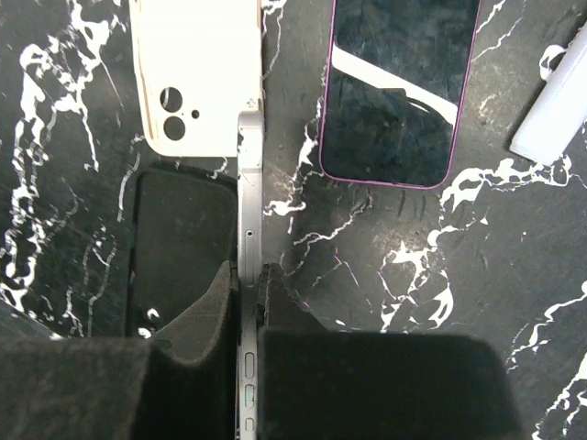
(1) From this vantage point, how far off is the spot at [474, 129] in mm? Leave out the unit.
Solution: 217
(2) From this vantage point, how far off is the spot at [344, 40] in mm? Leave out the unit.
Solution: 211
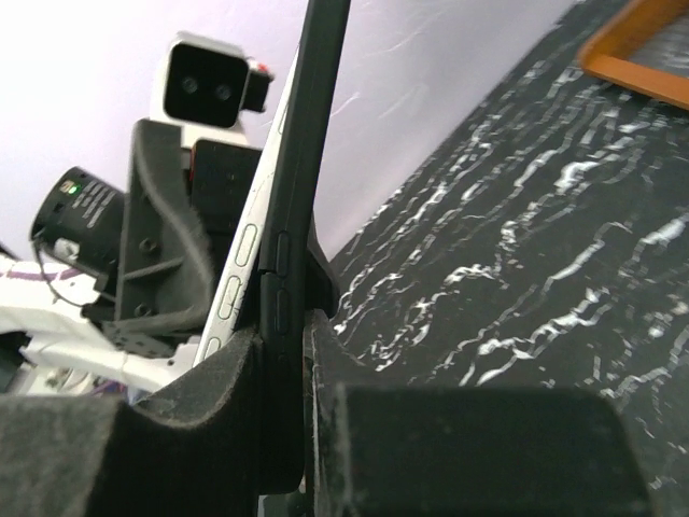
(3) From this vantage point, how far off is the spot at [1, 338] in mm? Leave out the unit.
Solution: 442
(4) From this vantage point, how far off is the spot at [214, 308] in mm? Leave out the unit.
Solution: 123
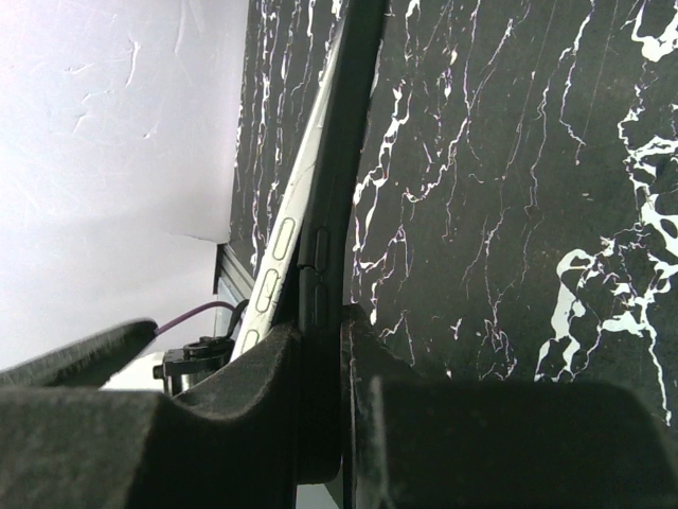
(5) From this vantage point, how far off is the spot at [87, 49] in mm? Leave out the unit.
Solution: 595
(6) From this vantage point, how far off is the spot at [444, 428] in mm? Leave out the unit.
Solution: 32
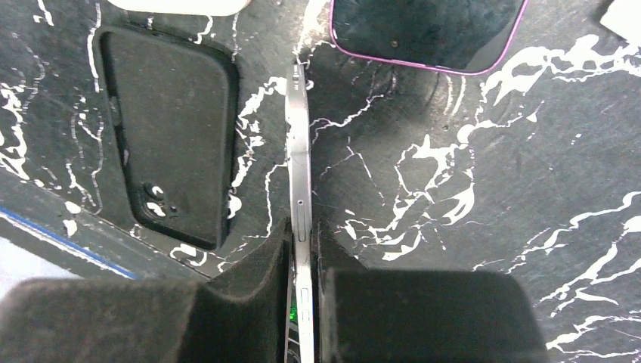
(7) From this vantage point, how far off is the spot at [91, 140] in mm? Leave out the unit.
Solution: 225
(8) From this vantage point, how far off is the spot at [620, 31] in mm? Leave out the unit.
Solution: 118
